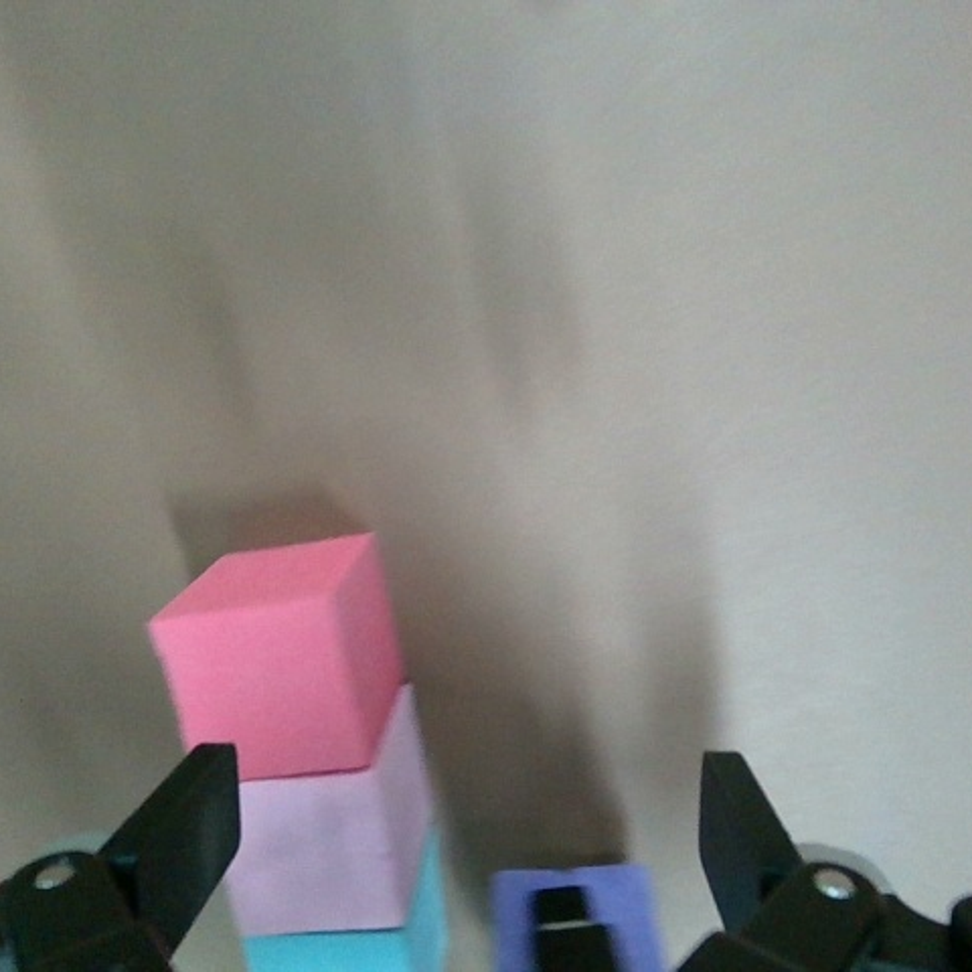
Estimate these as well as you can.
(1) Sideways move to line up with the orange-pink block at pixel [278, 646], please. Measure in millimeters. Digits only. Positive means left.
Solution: +64
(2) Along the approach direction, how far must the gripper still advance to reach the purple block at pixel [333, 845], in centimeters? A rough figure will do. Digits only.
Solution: 9
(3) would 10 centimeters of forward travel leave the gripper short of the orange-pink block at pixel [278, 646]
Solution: No
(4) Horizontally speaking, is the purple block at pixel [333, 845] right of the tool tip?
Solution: No
